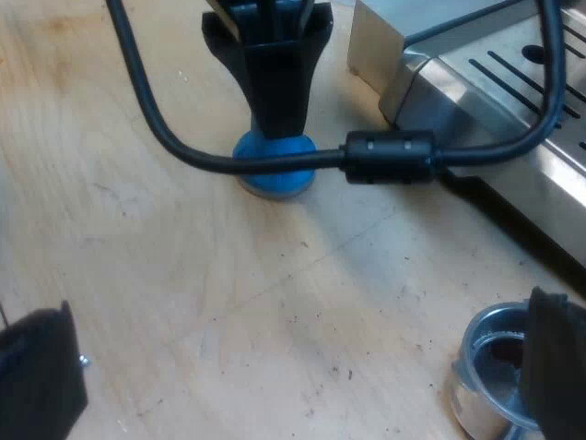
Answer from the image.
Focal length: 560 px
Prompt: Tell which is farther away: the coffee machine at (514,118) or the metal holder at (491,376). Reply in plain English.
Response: Out of the coffee machine at (514,118) and the metal holder at (491,376), the one further from the camera is the coffee machine.

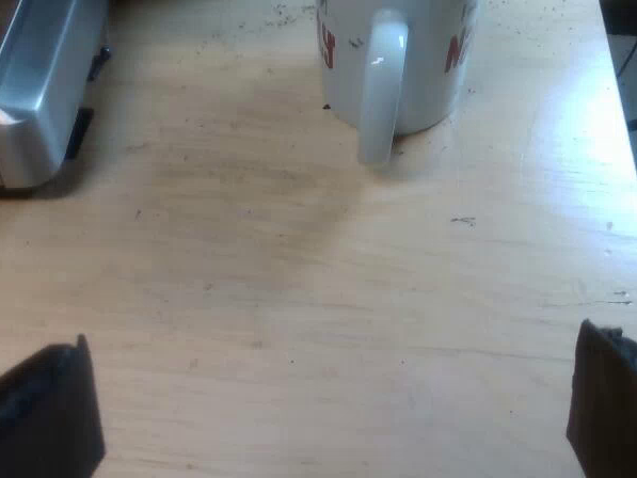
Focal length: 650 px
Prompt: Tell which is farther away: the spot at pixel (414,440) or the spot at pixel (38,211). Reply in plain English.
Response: Out of the spot at pixel (414,440) and the spot at pixel (38,211), the one further from the camera is the spot at pixel (38,211).

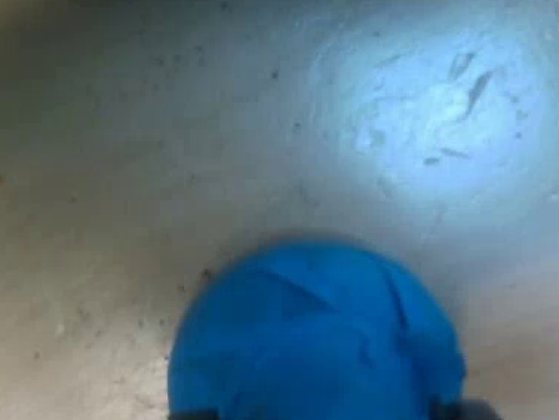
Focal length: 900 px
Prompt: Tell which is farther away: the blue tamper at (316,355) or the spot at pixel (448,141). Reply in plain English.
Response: Out of the blue tamper at (316,355) and the spot at pixel (448,141), the one further from the camera is the spot at pixel (448,141).

